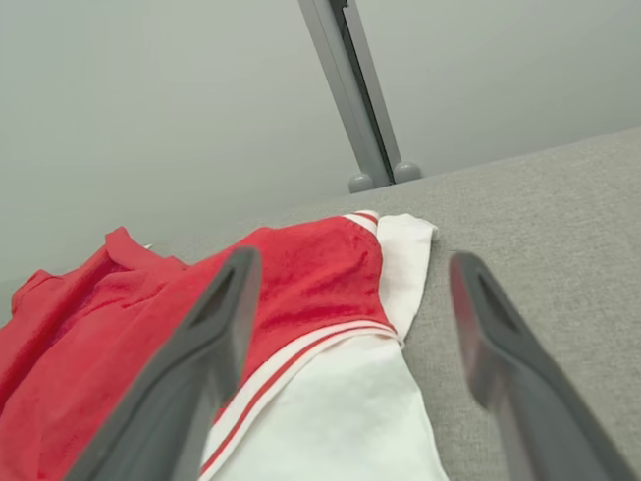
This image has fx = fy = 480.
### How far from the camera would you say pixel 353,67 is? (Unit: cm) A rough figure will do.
about 65 cm

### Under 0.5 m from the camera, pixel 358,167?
no

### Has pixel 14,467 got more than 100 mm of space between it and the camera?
yes

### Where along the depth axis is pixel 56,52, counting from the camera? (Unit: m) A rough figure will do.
about 0.69 m

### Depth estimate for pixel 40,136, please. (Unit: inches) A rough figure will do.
about 31 in

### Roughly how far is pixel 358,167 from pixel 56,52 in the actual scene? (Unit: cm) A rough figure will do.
about 46 cm

